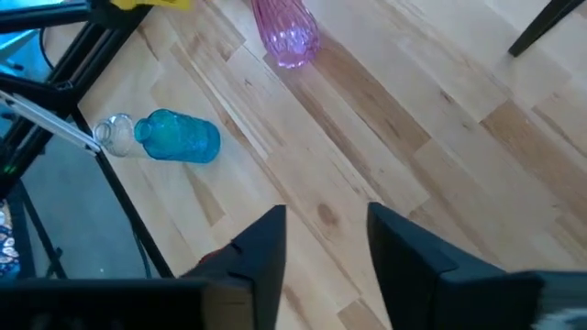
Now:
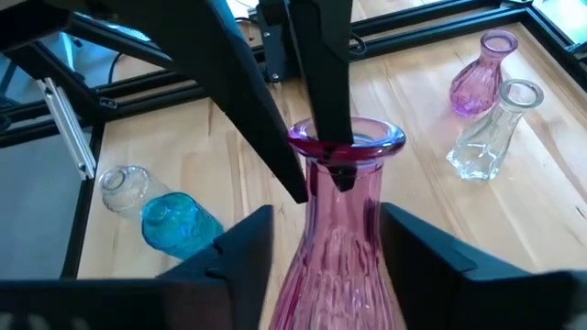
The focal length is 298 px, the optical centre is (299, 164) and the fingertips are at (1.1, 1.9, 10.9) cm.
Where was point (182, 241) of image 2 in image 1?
[183, 147]
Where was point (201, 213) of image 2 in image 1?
[181, 117]
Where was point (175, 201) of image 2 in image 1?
[156, 118]
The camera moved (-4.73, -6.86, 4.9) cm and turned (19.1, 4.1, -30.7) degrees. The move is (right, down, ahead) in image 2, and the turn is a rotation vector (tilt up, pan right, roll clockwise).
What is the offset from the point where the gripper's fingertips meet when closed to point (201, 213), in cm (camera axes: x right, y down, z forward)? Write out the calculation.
In image 1: (181, 117)
Lens distortion: small
Corrected for the turn = (181, 117) rotated by (-19.1, -4.1, 30.7) degrees = (175, 153)
Shift in y = 153 − 213 = -60 px
Pixels from centre = 153 − 164 = -11 px
Depth = (focal length × move down − pixels from centre × move ahead) / shift = (298 × (-6.86) − (-11) × 4.9) / (-60) = (-2044.28 − (-53.9)) / (-60) = -1990.38 / (-60) = 33.2 cm
Right of the camera = (x − centre x) × depth / focal length = (201 − 299) × 33.2 / 298 = -10.9 cm
Down from the camera = (y − centre y) × depth / focal length = (213 − 164) × 33.2 / 298 = 5.5 cm
Offset = (right, down, depth) − fingertips = (-10.9, 5.5, 33.2) − (1.1, 1.9, 10.9) = (-12.0, 3.6, 22.3) cm
Would closing now pinch that exact spot? no
